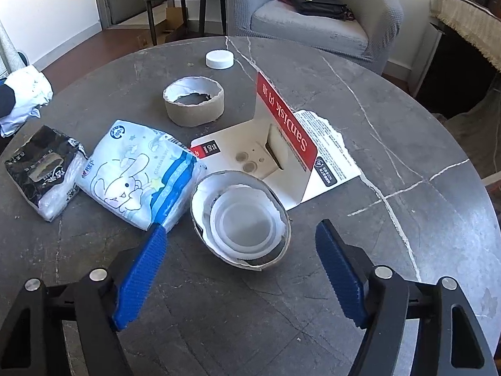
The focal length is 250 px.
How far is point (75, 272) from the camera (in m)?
0.110
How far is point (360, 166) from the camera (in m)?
0.170
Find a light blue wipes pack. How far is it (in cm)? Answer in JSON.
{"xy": [140, 174], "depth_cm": 13.5}
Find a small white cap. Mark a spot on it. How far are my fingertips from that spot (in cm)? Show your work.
Where the fingertips would meet: at (242, 225), depth ≈ 12.9 cm
Small white cap: at (219, 60), depth ≈ 25.0 cm
Ahead = object depth - fingertip depth = 25.0 - 12.9 = 12.1 cm
Right of the fingertips ≈ -2.3 cm
Down from the fingertips ≈ -14.0 cm
Total distance = √(ahead² + right² + down²) = √(12.1² + (-2.3)² + (-14.0)²) = 18.6 cm
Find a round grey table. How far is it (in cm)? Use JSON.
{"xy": [382, 144], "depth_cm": 18.7}
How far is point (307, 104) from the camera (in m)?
0.217
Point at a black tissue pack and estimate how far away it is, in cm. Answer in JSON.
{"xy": [43, 168], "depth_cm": 13.3}
